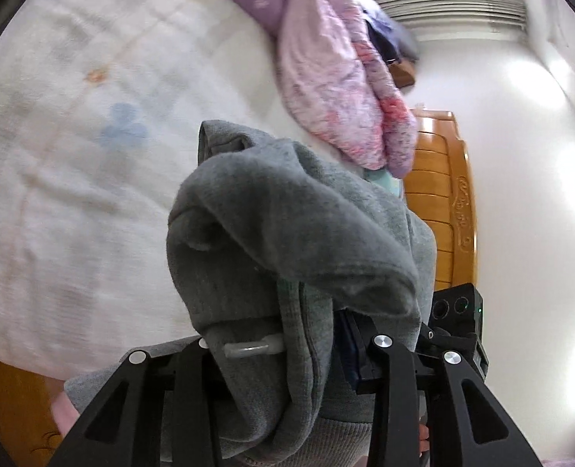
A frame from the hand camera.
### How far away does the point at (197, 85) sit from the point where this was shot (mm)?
~391mm

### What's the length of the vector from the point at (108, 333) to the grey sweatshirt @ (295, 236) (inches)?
~14.0in

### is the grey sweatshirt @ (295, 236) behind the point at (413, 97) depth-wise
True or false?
false

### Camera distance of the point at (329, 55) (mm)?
~561mm

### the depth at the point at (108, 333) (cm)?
~25.6cm

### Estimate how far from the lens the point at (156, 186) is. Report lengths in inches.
~13.4in

